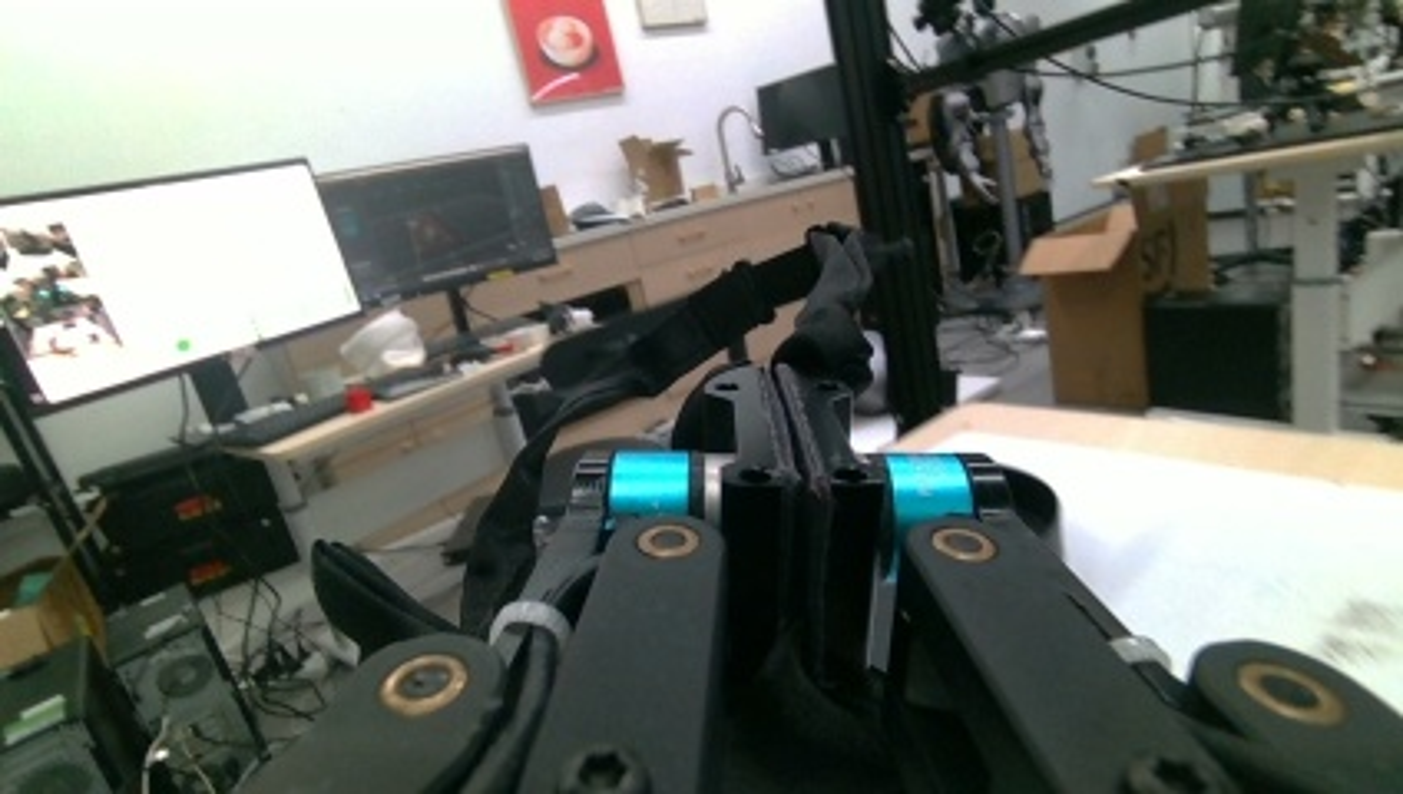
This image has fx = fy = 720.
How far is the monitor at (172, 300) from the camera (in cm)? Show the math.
True size: about 34.2 cm
Edge pixels: (137, 183), (192, 364)
Size in pixels = sqrt((192 - 137)^2 + (364 - 183)^2) = 189 px
Depth = focal length * true size / size in pixels = 720 * 34.2 / 189 = 130.3 cm
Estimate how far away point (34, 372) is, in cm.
121.6
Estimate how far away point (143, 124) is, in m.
2.30
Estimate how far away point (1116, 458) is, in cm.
51.0
